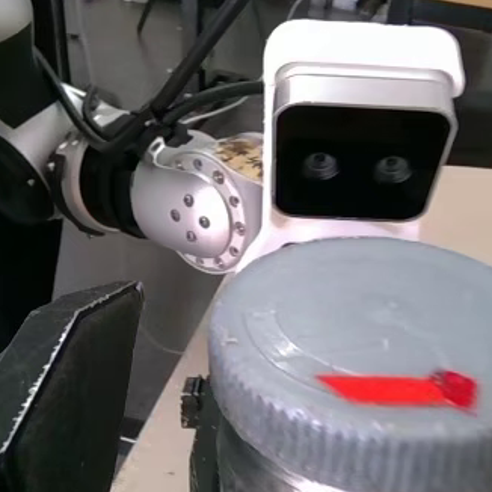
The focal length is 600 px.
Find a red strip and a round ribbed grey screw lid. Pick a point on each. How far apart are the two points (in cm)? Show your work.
Red strip: pixel (445, 387), depth ≈ 7.2 cm
Round ribbed grey screw lid: pixel (379, 310), depth ≈ 8.3 cm
Offset in the image plane ≈ 1.0 cm
Depth offset = 8.3 - 7.2 = 1.1 cm
Distance = √(offset in the image plane² + depth offset²) = √(1.0² + 1.1²) = 1.5 cm
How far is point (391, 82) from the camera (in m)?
0.133
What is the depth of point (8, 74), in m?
0.288
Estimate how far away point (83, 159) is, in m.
0.304
